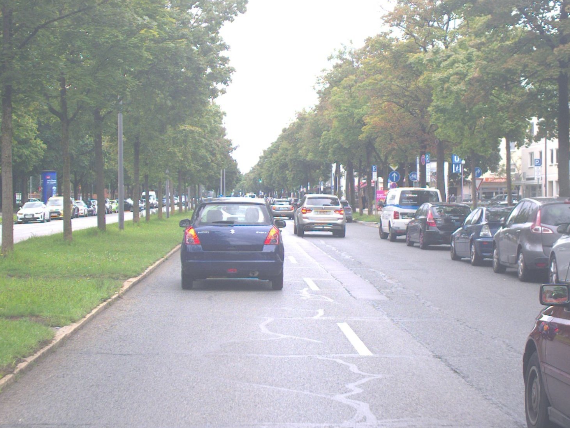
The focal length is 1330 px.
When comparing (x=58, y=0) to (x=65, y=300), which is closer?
(x=65, y=300)

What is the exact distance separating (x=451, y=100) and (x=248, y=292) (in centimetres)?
2946

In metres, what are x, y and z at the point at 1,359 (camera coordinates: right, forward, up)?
(-2.31, 10.84, -1.18)

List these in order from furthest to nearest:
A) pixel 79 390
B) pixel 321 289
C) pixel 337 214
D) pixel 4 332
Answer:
pixel 337 214 > pixel 321 289 > pixel 4 332 > pixel 79 390

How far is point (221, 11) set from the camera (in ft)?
127

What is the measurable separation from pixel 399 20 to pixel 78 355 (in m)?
41.5

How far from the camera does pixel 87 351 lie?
43.0ft

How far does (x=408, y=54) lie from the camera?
176ft

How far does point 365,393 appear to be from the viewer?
10661 millimetres

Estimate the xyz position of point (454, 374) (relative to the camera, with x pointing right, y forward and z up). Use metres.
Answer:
(1.49, 11.78, -1.40)

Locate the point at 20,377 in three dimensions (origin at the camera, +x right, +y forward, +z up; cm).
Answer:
(-211, 1061, -130)

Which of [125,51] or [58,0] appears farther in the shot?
[125,51]

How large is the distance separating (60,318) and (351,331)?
10.9 ft

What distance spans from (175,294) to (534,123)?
69.6 ft

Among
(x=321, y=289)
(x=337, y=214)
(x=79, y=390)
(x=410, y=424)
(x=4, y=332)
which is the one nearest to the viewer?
(x=410, y=424)

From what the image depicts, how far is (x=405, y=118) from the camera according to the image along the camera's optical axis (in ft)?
197

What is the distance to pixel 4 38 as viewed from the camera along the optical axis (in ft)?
79.0

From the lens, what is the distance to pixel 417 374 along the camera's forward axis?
1171 centimetres

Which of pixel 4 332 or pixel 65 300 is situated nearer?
pixel 4 332

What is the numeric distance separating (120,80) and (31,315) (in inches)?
726

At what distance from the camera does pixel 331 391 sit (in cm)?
1063

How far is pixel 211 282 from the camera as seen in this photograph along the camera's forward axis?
20987mm

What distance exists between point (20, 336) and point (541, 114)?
29117 mm
